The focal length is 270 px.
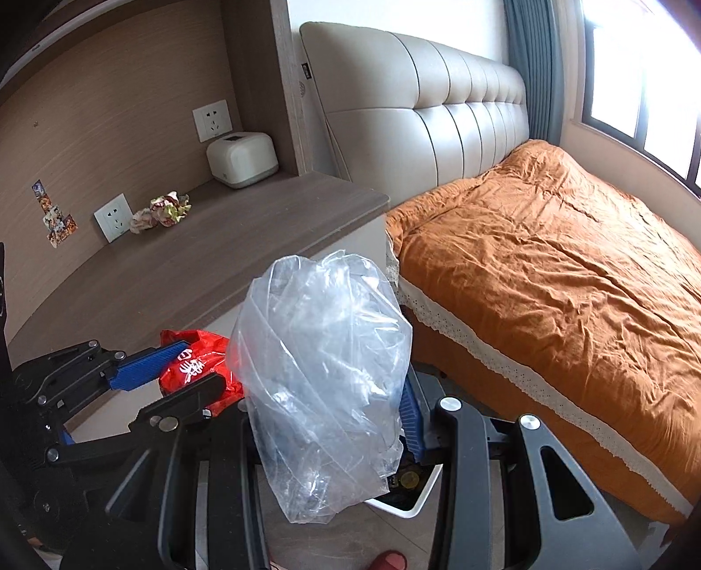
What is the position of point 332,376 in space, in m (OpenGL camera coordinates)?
(-0.006, -0.028, -0.079)

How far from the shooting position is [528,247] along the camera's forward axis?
0.686 m

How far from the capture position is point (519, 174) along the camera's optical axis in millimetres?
1049

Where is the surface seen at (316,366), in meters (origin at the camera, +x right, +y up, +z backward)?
(-0.010, -0.025, -0.080)

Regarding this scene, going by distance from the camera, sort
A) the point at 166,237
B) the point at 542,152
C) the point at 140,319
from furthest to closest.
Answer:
1. the point at 542,152
2. the point at 166,237
3. the point at 140,319

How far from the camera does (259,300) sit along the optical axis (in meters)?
0.087

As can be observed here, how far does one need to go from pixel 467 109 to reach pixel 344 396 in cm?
116.3

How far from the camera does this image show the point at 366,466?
0.074m

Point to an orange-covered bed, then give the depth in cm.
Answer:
[548,262], 63.7 cm

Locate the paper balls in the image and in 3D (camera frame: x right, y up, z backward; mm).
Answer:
(169, 210), at (-312, 130, -379)

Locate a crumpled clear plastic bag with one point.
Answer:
[318, 333]

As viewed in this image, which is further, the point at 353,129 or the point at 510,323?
the point at 353,129

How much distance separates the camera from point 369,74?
1.726 ft

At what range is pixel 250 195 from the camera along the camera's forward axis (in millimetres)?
450

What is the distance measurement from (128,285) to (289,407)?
1.299 ft

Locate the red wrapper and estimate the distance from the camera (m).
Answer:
(190, 353), 0.136 m

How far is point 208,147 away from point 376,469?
0.658m

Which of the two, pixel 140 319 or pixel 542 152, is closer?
pixel 140 319

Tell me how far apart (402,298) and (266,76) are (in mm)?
635

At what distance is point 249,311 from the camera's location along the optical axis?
0.086 m

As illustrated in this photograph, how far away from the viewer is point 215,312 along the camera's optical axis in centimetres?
26.2
